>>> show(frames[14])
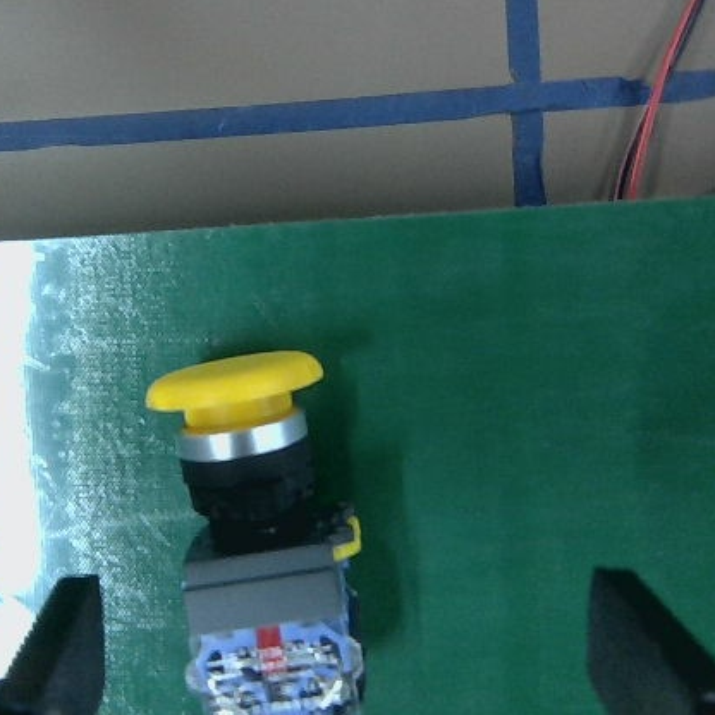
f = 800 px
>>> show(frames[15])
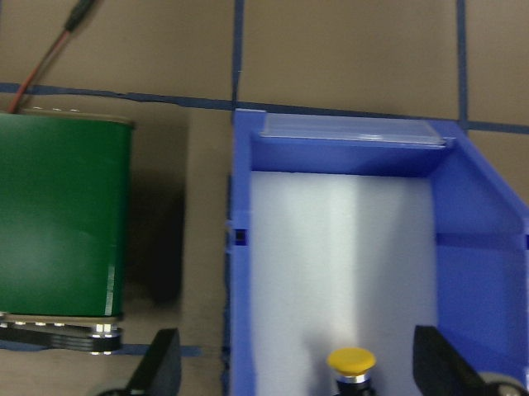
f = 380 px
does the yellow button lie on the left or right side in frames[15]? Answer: Right.
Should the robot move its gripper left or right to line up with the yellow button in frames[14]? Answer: Left.
